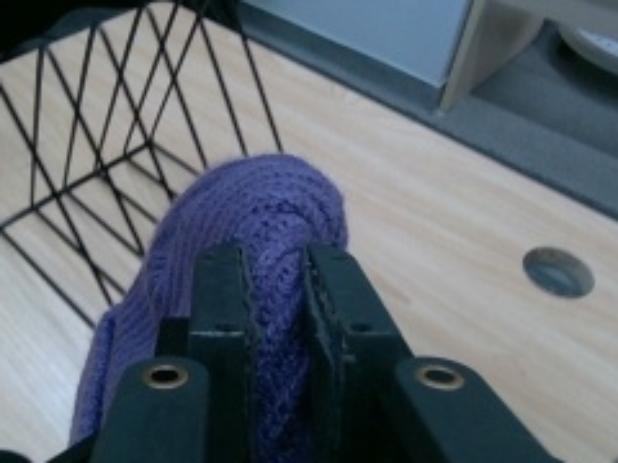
Query: So how far is pixel 96,81 from the purple beanie at 258,217? In cm, please.
Result: Around 51.4 cm.
Query: How far away from the viewer does the purple beanie at 258,217 sit? In cm, please.
Result: Around 11.6 cm.
Query: Along the viewing direction, how far away is pixel 145,412? In cm, please.
Result: Around 5.9 cm.
Query: I want to know how far pixel 307,16 is from the camera. In cm, please.
Result: Around 172.8 cm.
Query: Which of pixel 372,173 and pixel 86,34 is the camera farther from?
Result: Pixel 86,34.
Query: Tell me how far into the scene pixel 408,27 sits, measured from the camera. In cm, please.
Result: Around 155.5 cm.
Query: What depth would a depth sensor at the camera report for pixel 96,81? In cm, please.
Result: Around 56.0 cm.
Query: How far apart, point to point, are pixel 191,145 and pixel 372,173? In cm, please.
Result: Around 16.2 cm.
